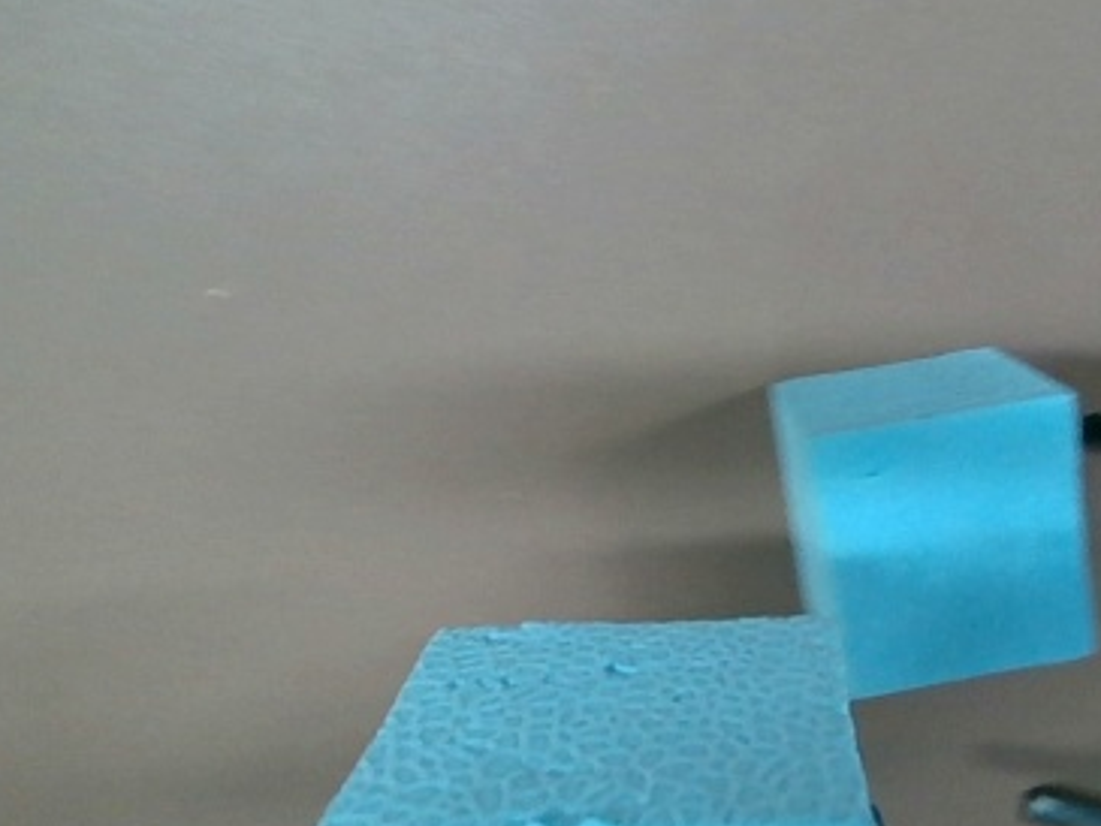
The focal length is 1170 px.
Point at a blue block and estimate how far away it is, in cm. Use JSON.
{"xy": [936, 498], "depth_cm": 24.5}
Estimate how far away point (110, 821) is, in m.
0.313
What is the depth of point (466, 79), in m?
0.277
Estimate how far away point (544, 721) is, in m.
0.134
